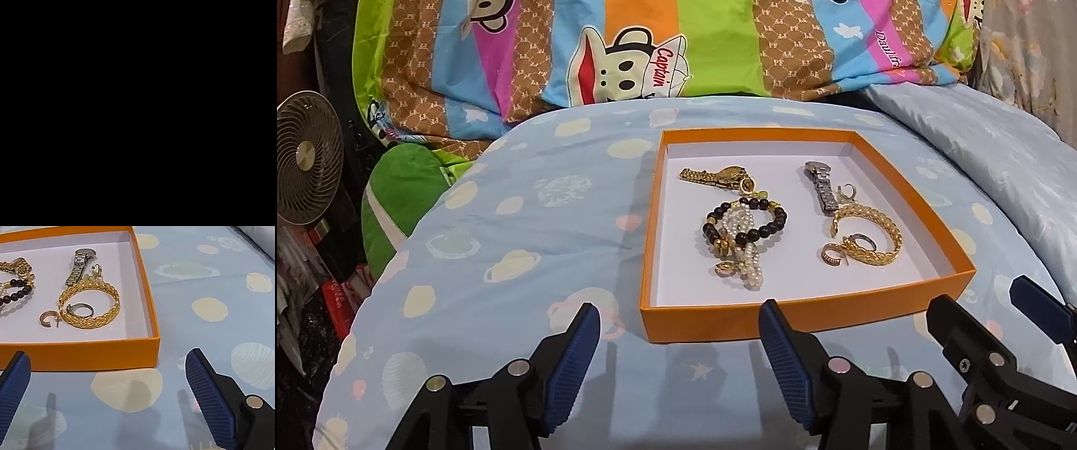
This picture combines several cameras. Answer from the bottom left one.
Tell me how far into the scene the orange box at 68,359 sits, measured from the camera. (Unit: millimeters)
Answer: 159 mm.
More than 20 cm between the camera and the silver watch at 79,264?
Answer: Yes.
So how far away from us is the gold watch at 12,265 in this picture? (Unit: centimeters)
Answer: 25.2 cm.
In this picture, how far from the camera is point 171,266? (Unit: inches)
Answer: 10.6 in.
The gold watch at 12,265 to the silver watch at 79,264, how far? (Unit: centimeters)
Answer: 8.7 cm.
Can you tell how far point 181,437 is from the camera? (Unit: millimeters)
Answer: 141 mm.
